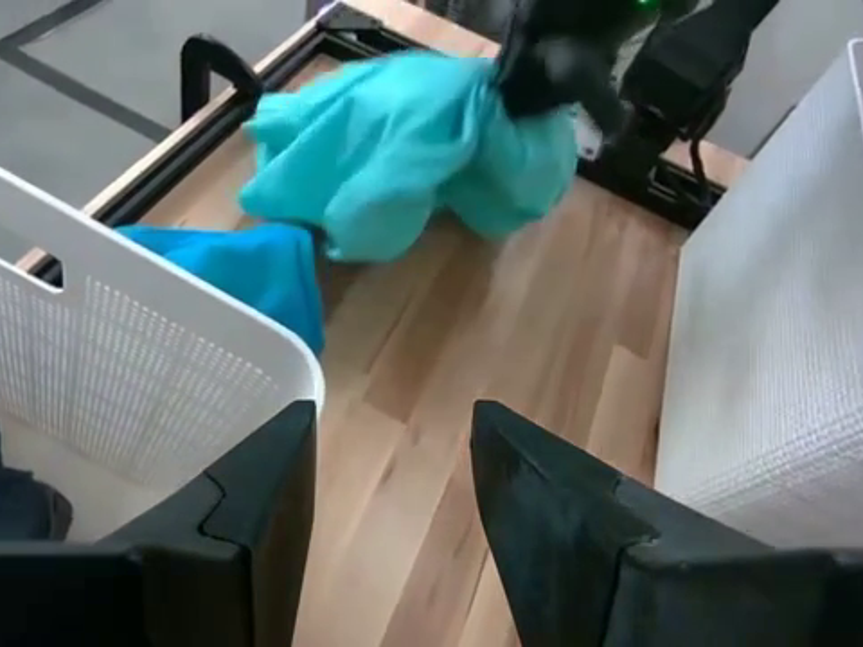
Q: As a diptych made by cutting this image in two, which panel shows the part of the bright blue garment at (254, 261), right or left?
A: Left
Q: Would the horizontal pixel coordinate of the centre be larger than that of the bright blue garment at (254, 261)?
A: Yes
